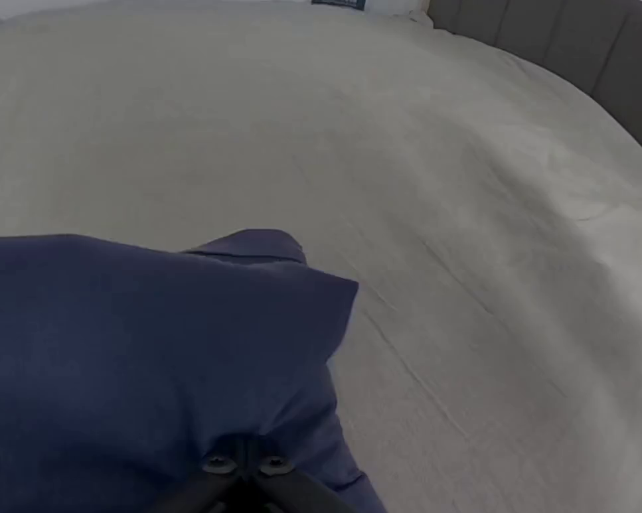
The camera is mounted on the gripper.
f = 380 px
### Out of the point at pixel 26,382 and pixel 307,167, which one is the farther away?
Pixel 307,167 is further.

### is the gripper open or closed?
it looks closed

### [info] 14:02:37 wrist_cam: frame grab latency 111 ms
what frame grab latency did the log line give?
111 ms

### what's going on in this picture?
a gripper is at the edge of a dark blue piece of fabric, maybe a pillow, lying on a bed with a pale grey sheet.

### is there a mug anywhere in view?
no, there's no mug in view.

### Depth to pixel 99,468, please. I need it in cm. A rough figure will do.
Pixel 99,468 sits about 9 cm away.

